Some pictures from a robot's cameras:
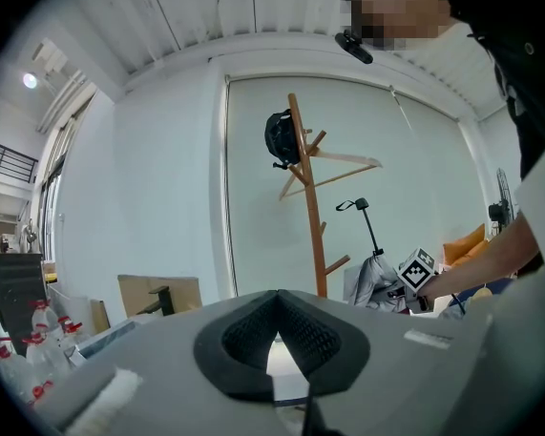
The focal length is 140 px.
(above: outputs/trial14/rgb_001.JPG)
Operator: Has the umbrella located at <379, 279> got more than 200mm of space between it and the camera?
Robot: Yep
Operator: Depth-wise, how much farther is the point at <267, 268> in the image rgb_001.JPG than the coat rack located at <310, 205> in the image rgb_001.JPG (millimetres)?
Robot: 382mm
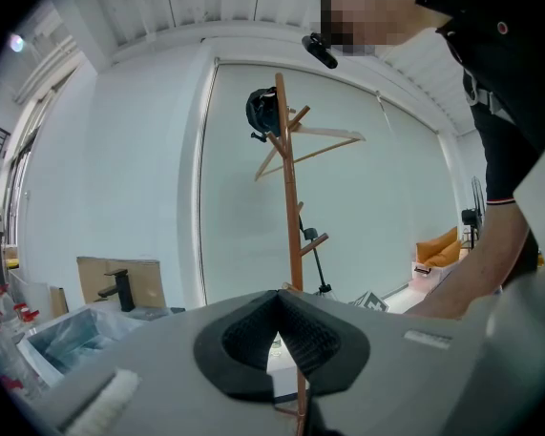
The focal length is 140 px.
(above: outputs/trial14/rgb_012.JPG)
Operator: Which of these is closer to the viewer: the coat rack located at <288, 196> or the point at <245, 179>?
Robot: The coat rack located at <288, 196>
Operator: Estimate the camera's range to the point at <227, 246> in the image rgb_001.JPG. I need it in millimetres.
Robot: 819mm
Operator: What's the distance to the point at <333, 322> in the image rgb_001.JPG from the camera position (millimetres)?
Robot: 61mm
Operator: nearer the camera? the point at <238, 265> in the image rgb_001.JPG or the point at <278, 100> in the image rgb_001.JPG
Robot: The point at <238, 265> in the image rgb_001.JPG
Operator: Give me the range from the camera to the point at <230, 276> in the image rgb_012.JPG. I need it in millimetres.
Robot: 735mm
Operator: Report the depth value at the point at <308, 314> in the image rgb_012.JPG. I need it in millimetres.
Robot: 72mm
